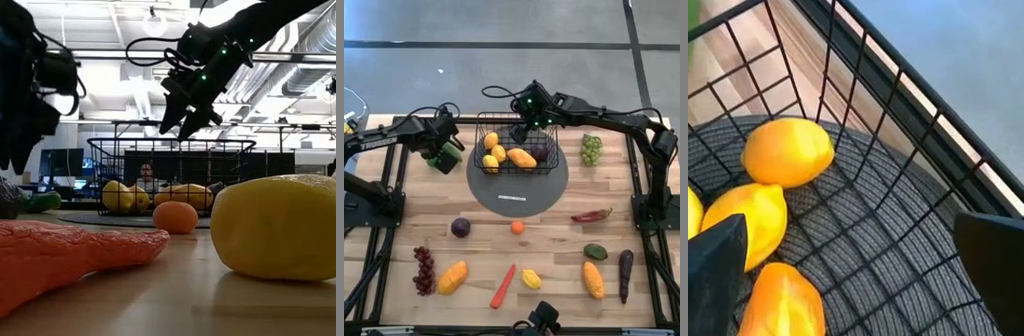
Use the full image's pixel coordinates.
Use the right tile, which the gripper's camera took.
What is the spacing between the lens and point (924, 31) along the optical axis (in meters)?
1.462

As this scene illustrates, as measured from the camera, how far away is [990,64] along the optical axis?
1403 mm

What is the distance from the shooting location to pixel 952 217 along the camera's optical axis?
0.276 metres

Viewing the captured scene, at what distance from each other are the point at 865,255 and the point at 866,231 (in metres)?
0.018

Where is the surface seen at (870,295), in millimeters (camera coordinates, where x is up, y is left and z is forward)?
(-91, -10, 253)

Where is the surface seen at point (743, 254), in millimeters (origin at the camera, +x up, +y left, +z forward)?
(-25, 32, 98)

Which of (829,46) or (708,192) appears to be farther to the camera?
(708,192)

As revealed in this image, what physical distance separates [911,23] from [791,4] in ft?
4.041

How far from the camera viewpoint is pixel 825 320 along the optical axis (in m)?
0.246

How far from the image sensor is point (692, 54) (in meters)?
0.338

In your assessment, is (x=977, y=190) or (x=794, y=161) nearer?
(x=794, y=161)

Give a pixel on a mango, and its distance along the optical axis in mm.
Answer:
[781, 312], 198 mm

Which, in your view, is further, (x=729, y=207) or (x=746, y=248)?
(x=729, y=207)

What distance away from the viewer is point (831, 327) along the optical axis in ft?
0.801

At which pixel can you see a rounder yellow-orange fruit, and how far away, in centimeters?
[787,149], 24.2 centimeters

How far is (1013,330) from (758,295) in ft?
0.524

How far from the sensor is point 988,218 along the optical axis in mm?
98

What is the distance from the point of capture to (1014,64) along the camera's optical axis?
4.605 ft

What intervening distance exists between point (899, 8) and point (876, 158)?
1.398 meters
